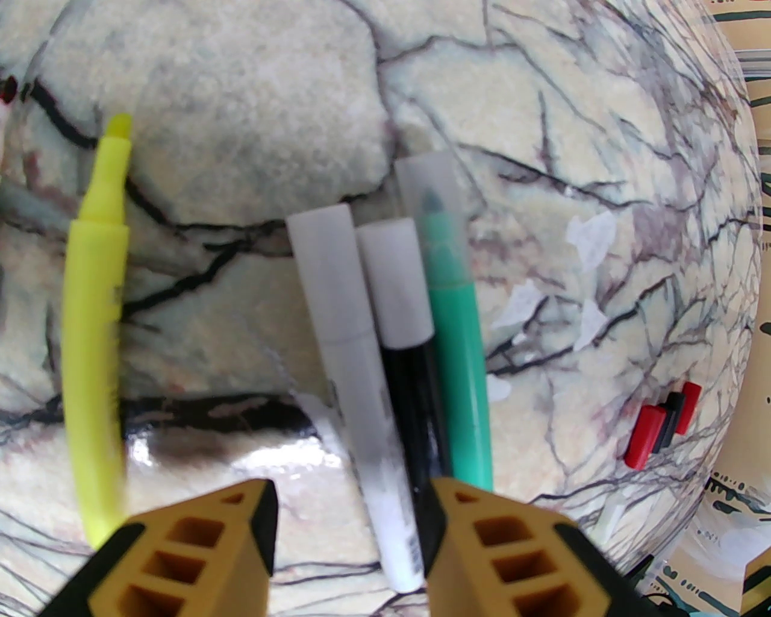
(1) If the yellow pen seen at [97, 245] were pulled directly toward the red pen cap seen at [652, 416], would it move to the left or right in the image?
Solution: right
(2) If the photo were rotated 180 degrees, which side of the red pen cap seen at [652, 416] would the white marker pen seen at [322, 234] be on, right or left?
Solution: right
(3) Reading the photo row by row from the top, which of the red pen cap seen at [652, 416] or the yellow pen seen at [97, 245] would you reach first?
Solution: the yellow pen
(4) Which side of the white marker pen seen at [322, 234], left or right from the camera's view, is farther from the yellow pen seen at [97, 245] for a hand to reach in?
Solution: right
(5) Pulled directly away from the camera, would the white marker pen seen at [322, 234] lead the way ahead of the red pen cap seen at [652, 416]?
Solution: no
